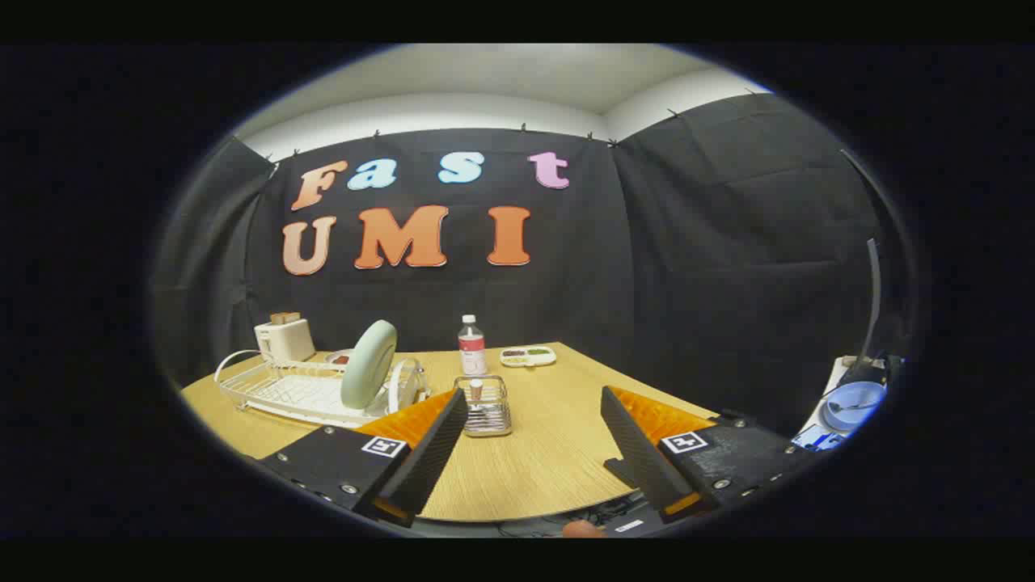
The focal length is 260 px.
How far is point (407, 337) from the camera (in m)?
0.864
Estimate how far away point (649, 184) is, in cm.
89.4
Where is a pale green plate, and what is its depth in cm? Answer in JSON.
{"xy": [368, 363], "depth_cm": 28.7}
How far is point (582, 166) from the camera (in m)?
1.002
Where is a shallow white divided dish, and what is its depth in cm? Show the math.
Location: (527, 356)
Edges: (500, 356), (556, 356)
Span in pixels = 556 - 500 = 56 px
True span ~ 16.2 cm
Depth = focal length * true span / span in pixels = 260 * 16.2 / 56 = 75.2 cm
